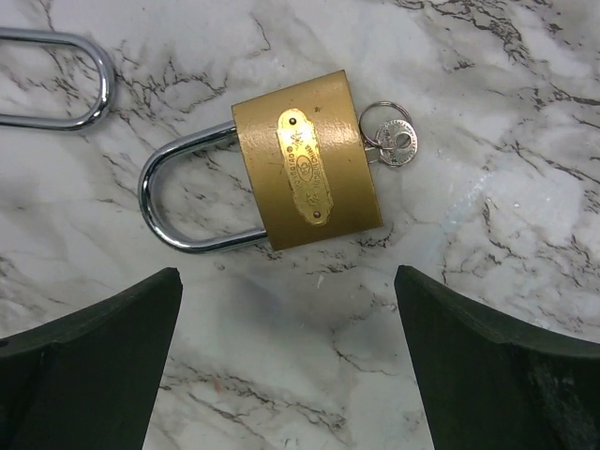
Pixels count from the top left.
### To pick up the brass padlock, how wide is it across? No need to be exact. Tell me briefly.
The true width of the brass padlock is 61 mm.

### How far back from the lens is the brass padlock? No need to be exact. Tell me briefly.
The brass padlock sits 150 mm from the camera.

